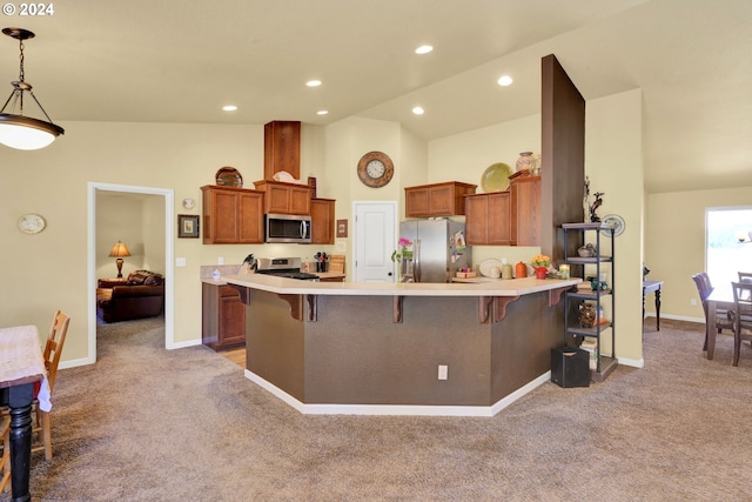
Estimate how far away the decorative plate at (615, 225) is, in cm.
465.2
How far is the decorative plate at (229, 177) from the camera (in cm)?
568.4
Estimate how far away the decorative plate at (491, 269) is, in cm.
613.3
